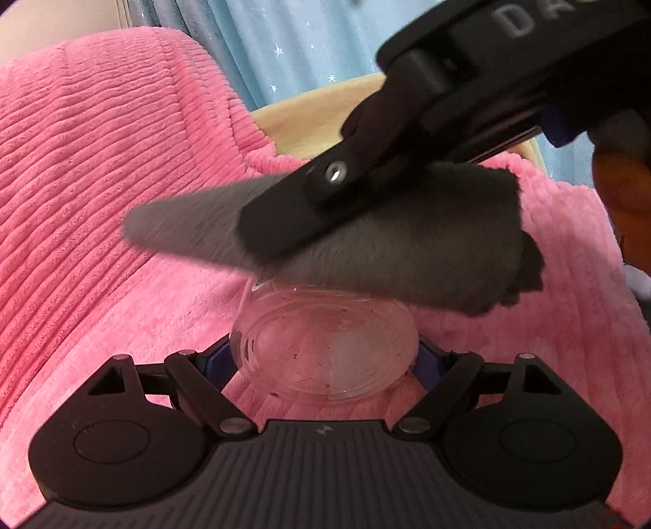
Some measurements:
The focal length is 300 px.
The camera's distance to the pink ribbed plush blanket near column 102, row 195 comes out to 0.283 m.
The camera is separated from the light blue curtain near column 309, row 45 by 0.454 m.
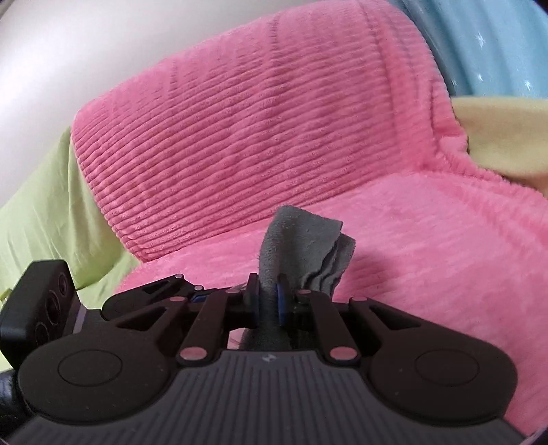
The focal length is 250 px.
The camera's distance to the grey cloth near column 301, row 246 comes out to 0.164 m.
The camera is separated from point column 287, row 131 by 0.427 m.
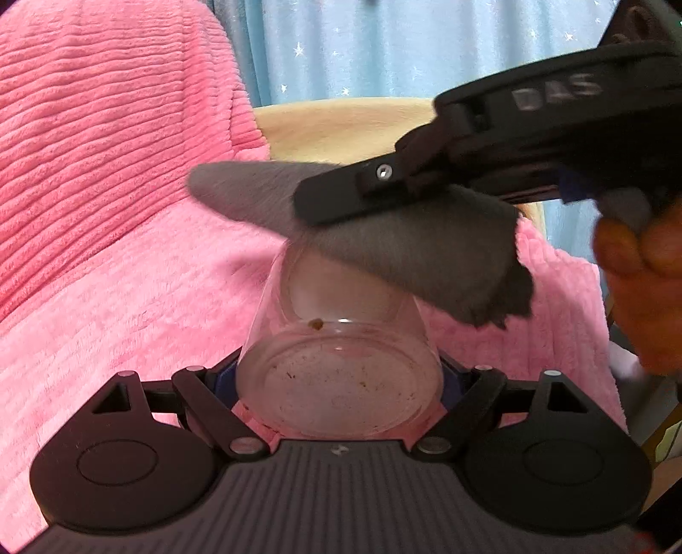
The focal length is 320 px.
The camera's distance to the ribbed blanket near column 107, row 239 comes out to 0.296 m.
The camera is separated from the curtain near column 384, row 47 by 0.456 m.
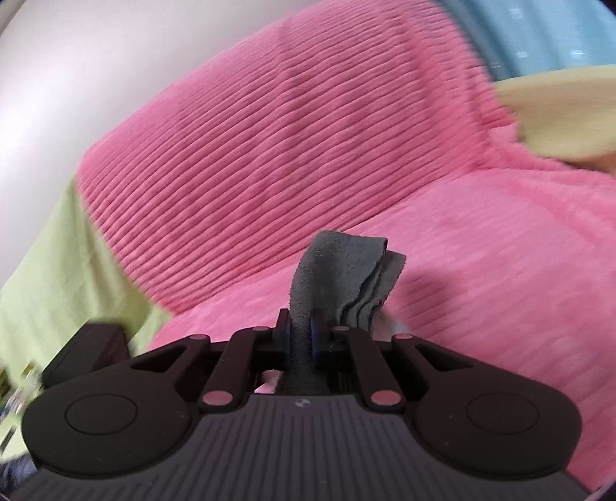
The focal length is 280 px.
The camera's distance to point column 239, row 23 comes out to 0.488 m.
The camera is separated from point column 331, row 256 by 0.159 m.
